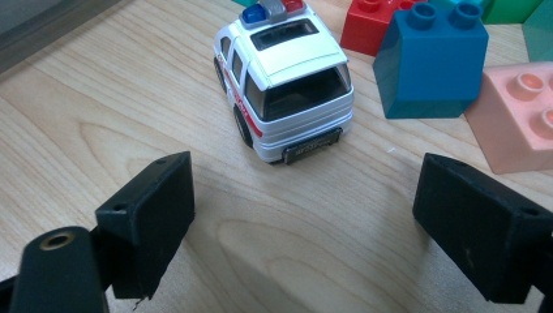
viewer distance to the point at (x=506, y=65)	110 mm
nearest to cam (the point at (x=494, y=292)|the point at (x=204, y=59))	the point at (x=494, y=292)
the point at (x=245, y=286) depth (from camera)	90 mm
sensor-to-point at (x=164, y=47) distance	141 mm
the point at (x=548, y=162) range from camera	101 mm
